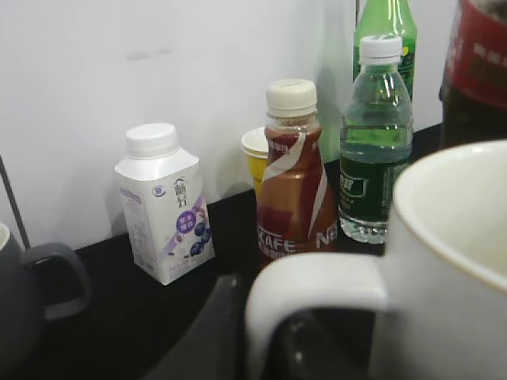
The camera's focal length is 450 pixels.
Suppose the Nescafe bottle seen at 294,177 gets packed so it sits right over the grey mug seen at 1,297. In the photo, does the Nescafe bottle seen at 294,177 move left or right?
(1) left
(2) right
1
If the arm is centered on the grey mug seen at 1,297 and needs to be centered on the Nescafe bottle seen at 294,177, does it move left or right in the camera view?
(1) right
(2) left
1
